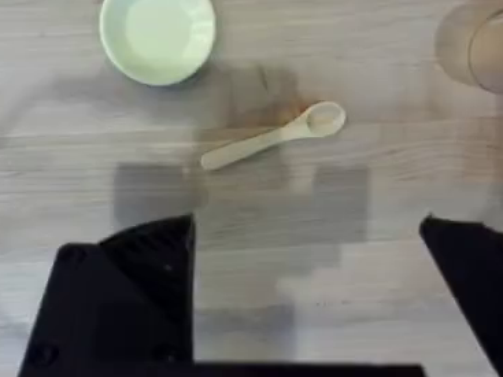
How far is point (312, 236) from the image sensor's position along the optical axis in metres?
0.39

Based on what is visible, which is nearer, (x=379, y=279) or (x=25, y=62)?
(x=25, y=62)

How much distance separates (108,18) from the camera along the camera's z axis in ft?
1.10

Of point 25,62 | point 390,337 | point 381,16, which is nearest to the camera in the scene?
point 25,62

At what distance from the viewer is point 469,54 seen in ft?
1.29

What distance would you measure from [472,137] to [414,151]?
0.05 meters

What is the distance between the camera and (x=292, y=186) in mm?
382

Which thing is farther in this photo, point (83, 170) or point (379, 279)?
point (379, 279)

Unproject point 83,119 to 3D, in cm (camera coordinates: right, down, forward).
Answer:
(-12.1, -4.9, 34.9)

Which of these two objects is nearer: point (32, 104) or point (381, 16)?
point (32, 104)

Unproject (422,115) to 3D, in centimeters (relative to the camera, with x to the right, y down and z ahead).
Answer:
(12.8, -5.5, 39.3)

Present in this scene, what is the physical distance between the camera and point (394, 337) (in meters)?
0.41

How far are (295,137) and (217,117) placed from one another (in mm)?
59

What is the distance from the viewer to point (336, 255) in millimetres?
394

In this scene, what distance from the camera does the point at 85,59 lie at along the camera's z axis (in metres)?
0.34

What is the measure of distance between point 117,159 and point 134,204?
36 mm

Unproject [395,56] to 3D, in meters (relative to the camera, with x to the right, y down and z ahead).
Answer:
(0.105, -0.097, 0.384)

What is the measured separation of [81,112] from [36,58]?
4.9 centimetres

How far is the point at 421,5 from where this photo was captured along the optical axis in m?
0.38

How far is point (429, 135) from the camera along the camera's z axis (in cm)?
39.6

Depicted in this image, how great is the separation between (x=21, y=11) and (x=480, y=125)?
34.8cm

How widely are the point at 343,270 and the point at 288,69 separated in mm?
159

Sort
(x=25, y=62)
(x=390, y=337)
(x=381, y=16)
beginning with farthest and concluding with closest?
(x=390, y=337) > (x=381, y=16) > (x=25, y=62)
